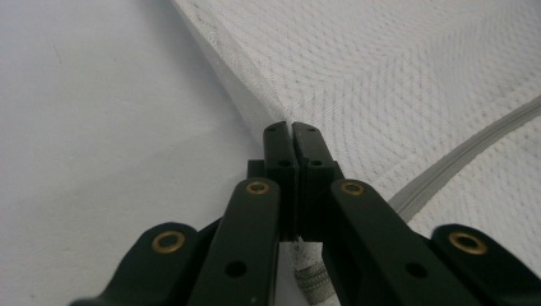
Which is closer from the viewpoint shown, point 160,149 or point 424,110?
point 160,149

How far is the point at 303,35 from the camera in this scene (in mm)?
157

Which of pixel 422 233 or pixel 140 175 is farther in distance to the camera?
pixel 422 233

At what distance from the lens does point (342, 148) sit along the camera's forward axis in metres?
0.140

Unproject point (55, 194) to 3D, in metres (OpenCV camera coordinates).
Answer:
(-0.078, 0.015, 0.099)

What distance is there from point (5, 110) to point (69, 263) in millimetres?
62

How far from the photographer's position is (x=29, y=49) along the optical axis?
112 millimetres

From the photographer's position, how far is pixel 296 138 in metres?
0.101

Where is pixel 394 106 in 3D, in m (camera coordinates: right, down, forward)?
(0.072, -0.027, 0.160)

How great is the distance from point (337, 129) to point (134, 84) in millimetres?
98

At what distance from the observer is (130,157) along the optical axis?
110mm

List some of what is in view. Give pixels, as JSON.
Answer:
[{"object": "mesh bag", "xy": [414, 77]}]

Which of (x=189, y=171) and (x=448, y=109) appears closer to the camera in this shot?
(x=189, y=171)

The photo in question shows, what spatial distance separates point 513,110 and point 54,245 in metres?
0.268

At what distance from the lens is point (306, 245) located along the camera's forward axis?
0.098 meters

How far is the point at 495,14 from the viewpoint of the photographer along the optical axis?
0.224m

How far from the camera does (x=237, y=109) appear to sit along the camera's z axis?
0.118m

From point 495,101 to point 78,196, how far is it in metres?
0.248
